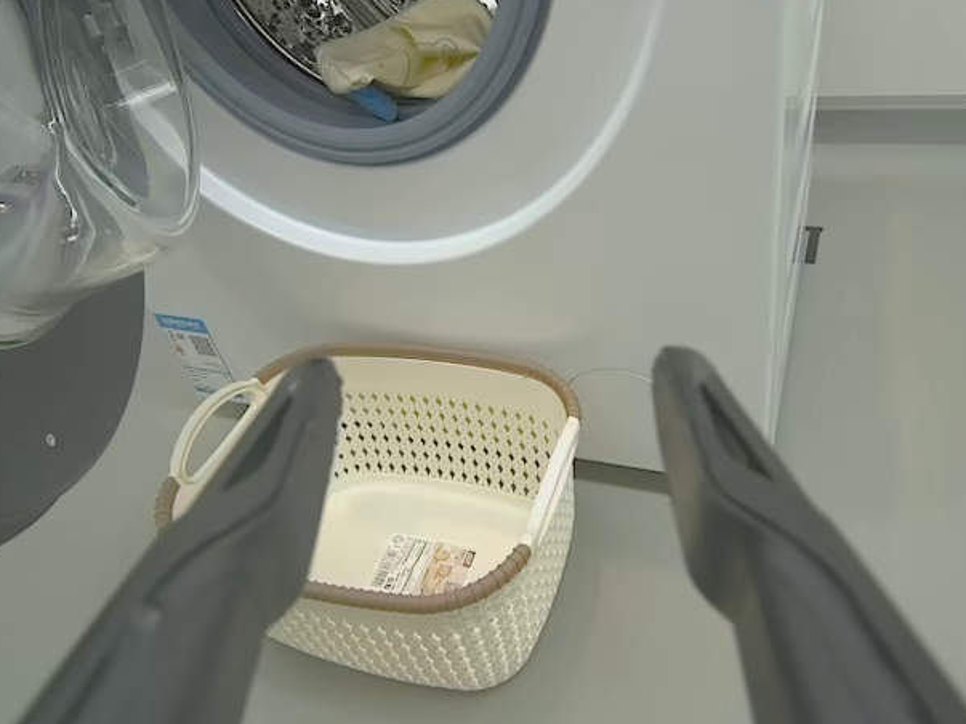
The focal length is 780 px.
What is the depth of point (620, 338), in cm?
54.7
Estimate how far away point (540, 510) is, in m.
0.450
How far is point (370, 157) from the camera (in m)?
0.563
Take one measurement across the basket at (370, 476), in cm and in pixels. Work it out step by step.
True size ≈ 23.3 cm
Edges: (339, 662), (392, 347)
Apparent size = sqrt((392 - 339)^2 + (662 - 347)^2) = 319 px
